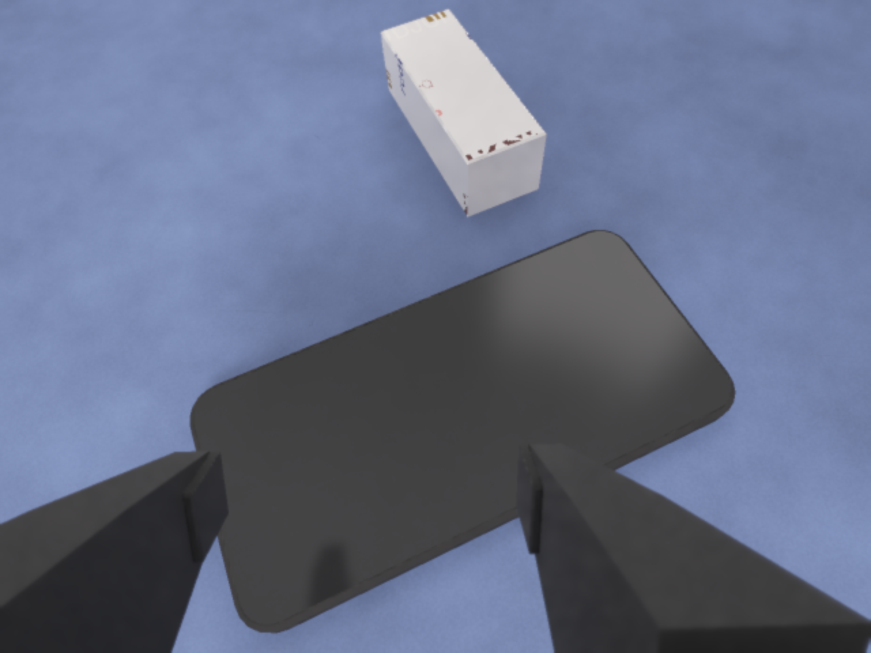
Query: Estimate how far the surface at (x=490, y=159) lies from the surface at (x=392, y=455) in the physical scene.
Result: Around 0.106 m.
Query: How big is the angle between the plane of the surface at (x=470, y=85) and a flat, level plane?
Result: Around 0 deg.
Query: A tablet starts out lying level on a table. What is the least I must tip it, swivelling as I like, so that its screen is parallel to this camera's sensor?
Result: Around 29 deg.
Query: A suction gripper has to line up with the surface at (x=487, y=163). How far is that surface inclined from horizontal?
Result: Around 89 deg.
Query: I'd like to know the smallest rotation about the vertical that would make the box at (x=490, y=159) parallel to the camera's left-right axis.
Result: Around 66 deg.
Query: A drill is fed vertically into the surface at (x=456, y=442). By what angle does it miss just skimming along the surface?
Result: Around 90 deg.
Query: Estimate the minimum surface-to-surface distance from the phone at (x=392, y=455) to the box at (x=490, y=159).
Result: Around 0.030 m.
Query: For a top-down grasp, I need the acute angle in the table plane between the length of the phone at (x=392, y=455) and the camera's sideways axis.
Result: Around 24 deg.
